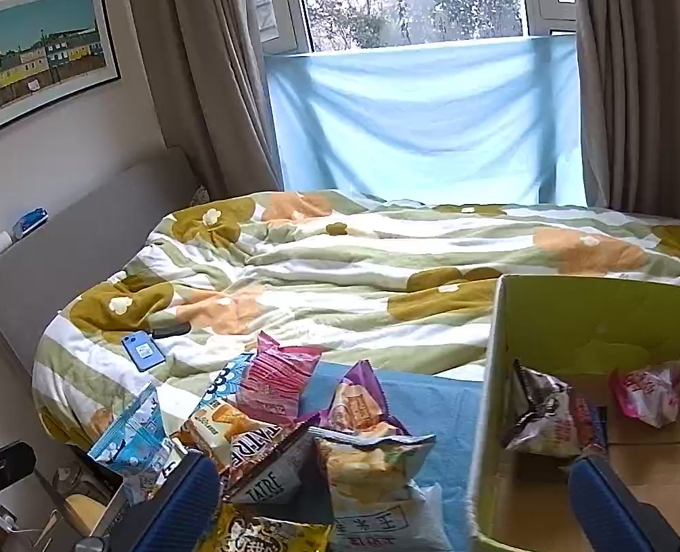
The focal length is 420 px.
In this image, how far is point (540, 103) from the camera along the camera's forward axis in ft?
4.066

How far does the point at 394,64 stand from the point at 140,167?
100.8cm

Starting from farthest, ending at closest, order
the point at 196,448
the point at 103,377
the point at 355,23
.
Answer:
the point at 355,23, the point at 103,377, the point at 196,448

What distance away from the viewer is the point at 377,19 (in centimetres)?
131.9

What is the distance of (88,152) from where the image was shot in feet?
4.131

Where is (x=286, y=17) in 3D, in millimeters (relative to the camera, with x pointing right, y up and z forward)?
(-240, 1026, 1394)

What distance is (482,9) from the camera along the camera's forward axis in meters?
1.177

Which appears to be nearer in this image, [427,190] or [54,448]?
[54,448]

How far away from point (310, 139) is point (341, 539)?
5.141 ft

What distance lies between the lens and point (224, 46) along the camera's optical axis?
1298mm

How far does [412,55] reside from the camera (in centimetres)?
133.2

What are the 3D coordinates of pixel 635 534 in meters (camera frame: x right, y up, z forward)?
(0.060, -0.051, 0.056)

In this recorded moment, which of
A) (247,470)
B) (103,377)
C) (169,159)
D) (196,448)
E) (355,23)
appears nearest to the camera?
(247,470)

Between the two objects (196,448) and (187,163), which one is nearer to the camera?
(196,448)

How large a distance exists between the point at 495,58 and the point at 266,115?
871 millimetres

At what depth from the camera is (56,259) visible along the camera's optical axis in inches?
41.88

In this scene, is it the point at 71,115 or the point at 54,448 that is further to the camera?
the point at 71,115

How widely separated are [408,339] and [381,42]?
115.6cm

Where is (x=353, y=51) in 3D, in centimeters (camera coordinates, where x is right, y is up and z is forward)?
(2.4, 84.9, 139.6)

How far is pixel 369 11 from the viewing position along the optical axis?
1.309m

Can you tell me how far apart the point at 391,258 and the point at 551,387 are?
2.487 ft

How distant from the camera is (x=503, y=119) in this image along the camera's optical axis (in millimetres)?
1318

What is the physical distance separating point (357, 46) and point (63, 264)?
124.8 cm
